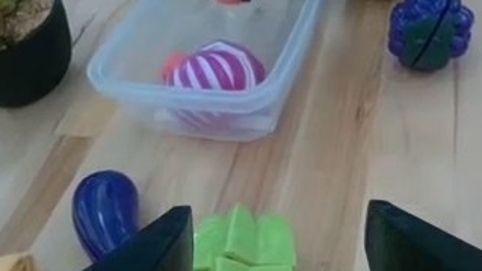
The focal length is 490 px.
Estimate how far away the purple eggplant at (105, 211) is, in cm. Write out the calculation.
Real span ≈ 3.6 cm
Endpoints: (74, 227), (138, 195)
Span in pixels = √((138 - 74)² + (227 - 195)²) = 72 px
Distance = focal length · real span / span in pixels = 490 · 3.6 / 72 = 24.5 cm
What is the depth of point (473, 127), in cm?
27.4
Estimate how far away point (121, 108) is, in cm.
34.7
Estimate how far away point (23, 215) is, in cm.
29.4
